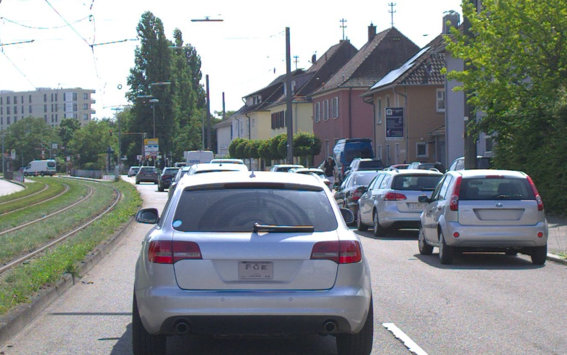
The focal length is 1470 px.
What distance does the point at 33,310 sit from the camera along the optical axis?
45.8 feet

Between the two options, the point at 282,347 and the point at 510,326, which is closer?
the point at 282,347

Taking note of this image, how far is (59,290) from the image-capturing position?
635 inches

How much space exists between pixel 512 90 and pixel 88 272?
80.7 ft

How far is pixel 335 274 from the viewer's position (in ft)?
33.7

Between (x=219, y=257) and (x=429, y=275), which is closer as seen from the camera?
(x=219, y=257)

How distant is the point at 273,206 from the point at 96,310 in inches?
219

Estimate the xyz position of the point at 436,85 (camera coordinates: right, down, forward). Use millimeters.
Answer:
(8343, -4939, 80285)

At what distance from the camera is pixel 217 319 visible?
1008 centimetres

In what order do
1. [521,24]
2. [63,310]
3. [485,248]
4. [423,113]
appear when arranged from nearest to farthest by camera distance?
1. [63,310]
2. [485,248]
3. [521,24]
4. [423,113]

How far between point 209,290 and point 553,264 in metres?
13.5

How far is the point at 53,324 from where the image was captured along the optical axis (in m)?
14.1

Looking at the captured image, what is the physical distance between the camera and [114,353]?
39.2ft

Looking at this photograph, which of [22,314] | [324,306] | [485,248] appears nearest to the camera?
[324,306]

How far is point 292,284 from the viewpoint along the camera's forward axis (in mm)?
10304

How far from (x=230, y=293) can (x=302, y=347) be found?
2.42ft

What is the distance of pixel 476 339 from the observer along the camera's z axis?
13109 mm

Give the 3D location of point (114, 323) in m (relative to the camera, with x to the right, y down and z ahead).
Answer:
(-1.64, 1.40, 14.12)

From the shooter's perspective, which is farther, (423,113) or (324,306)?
(423,113)

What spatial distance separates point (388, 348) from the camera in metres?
12.3

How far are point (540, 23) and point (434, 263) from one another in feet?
57.8

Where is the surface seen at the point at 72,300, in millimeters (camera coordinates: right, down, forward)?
(-2382, 1377, 16493)

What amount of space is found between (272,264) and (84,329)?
13.0 feet
